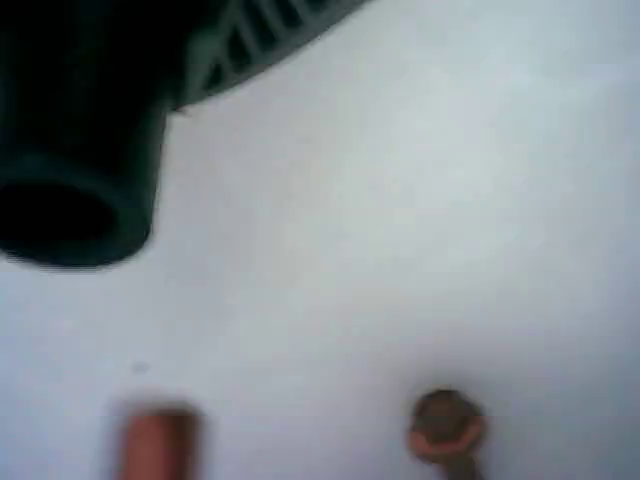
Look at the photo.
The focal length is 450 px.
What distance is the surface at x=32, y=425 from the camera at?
19.7 centimeters.
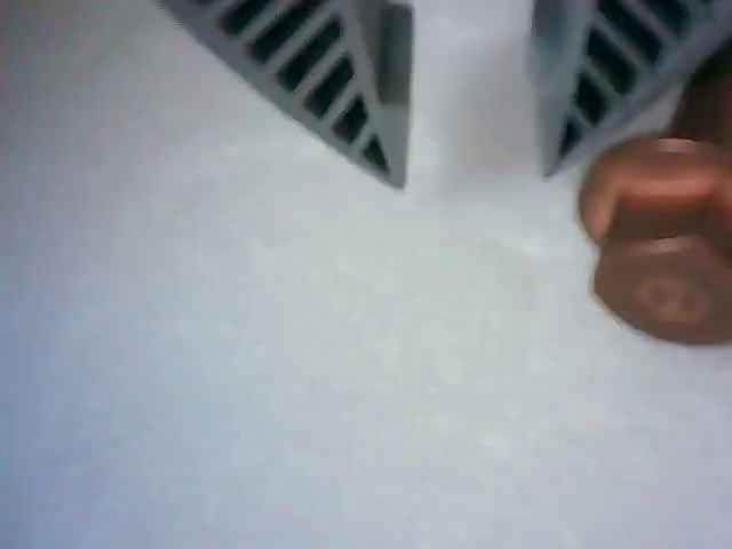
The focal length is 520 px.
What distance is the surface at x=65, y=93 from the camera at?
9.9 centimeters.
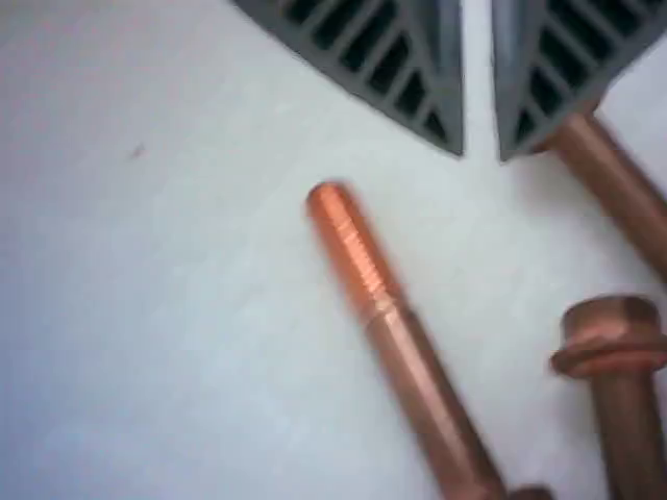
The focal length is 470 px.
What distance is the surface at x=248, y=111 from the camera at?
16.3 centimeters.
